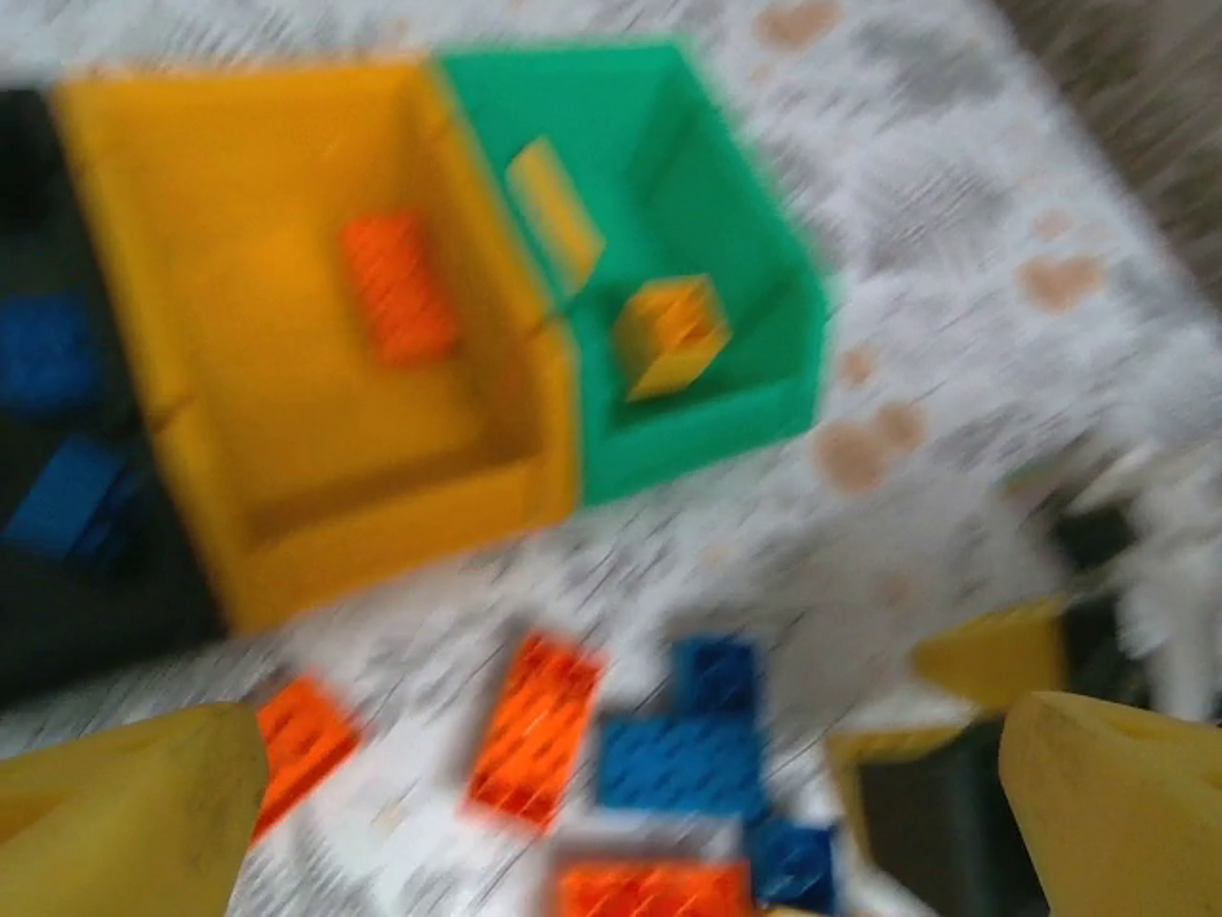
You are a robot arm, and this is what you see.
**Is the orange lego located at 531,744 small enough across to fit a 1 cm opening? Reply YES or NO.**
NO

**how far between the orange lego located at 531,744 and the yellow brick located at 673,333
(Unit: cm) Tell me briefly.**
17.1 cm

**Compare the depth of the yellow brick located at 673,333 and the orange lego located at 531,744; which is closer to the camera? Tell me briefly.**
The orange lego is closer.

